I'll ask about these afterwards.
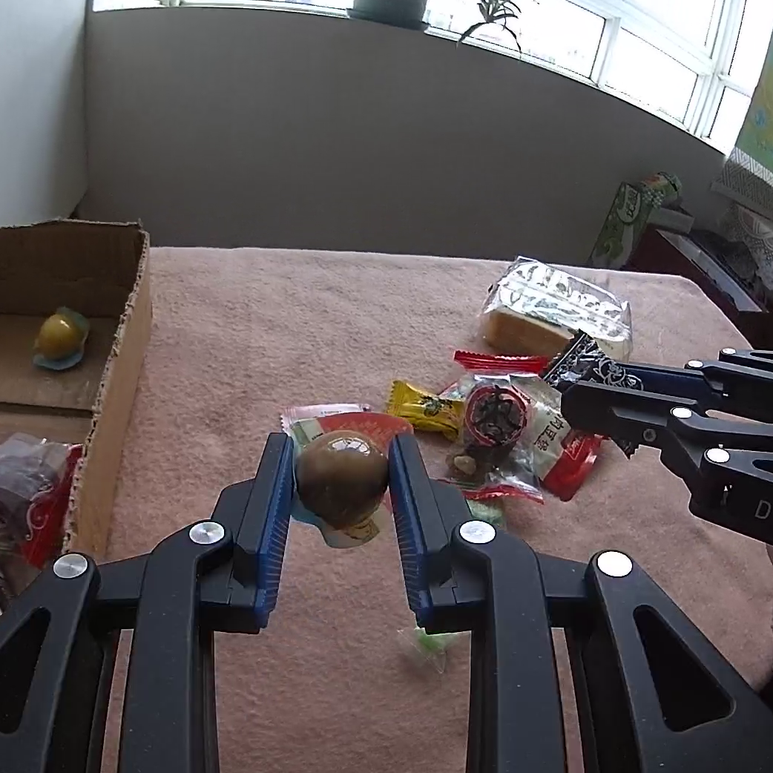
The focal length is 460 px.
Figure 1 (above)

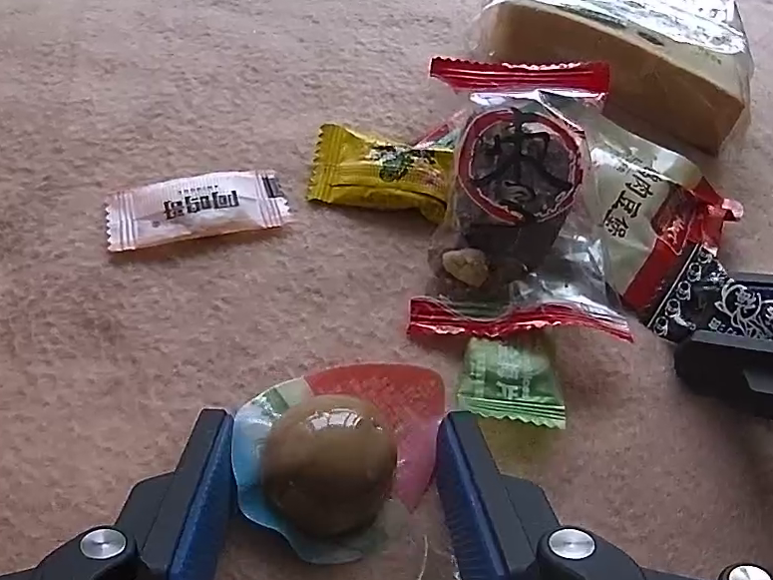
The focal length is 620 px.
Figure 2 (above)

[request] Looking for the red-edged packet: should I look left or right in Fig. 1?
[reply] left
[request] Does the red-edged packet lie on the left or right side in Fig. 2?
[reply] right
